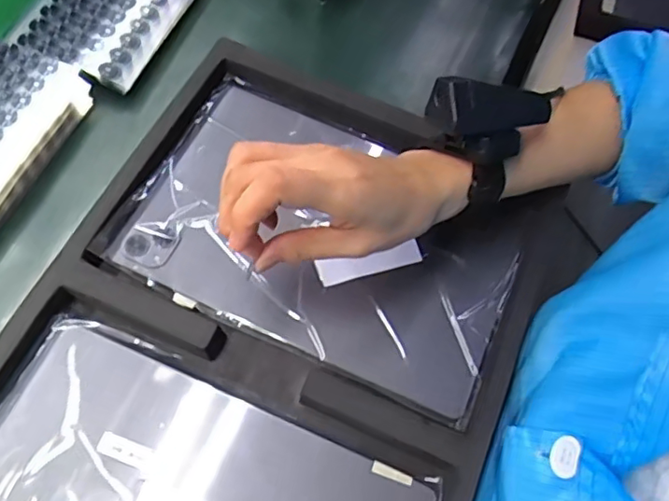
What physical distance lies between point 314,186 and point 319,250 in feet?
0.155

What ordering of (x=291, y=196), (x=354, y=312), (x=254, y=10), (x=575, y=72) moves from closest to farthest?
(x=291, y=196) → (x=354, y=312) → (x=254, y=10) → (x=575, y=72)

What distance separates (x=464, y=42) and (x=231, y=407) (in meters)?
0.391

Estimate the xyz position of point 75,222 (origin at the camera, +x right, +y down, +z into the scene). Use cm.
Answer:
(-18.5, -2.0, 41.4)

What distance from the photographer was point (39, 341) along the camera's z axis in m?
0.359

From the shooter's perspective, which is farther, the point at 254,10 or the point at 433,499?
the point at 254,10

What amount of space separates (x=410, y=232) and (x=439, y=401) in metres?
0.111

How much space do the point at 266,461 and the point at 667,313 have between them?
0.747 feet

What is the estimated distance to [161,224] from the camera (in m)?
0.394

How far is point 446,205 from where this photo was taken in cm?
34.5

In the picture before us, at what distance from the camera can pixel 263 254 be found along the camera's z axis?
309 mm

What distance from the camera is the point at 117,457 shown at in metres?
0.334

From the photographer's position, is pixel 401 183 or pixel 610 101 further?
pixel 610 101

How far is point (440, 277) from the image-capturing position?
39.7 cm

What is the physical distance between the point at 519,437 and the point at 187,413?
19.1 centimetres

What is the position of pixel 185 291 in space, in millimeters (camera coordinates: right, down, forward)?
(-98, 27, 381)

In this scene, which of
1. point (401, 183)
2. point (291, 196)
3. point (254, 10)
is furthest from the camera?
point (254, 10)

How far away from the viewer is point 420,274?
0.397 meters

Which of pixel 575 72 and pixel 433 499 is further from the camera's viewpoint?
pixel 575 72

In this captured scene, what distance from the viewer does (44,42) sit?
44.5cm

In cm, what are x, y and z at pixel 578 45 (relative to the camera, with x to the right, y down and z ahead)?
(30.6, -25.7, 71.7)

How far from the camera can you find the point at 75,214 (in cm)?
41.6

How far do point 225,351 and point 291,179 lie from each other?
0.148m
